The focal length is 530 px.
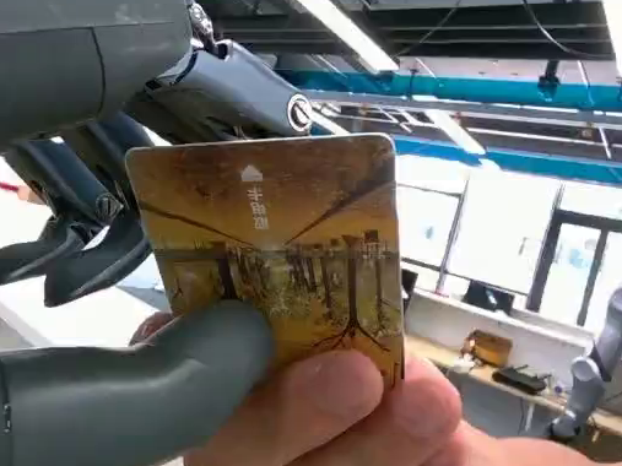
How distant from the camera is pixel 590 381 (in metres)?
1.731

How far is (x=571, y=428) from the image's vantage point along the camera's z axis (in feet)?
5.851

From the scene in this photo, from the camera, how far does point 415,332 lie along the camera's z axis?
2.865 meters

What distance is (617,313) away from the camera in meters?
1.607

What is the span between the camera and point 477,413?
7.808 feet
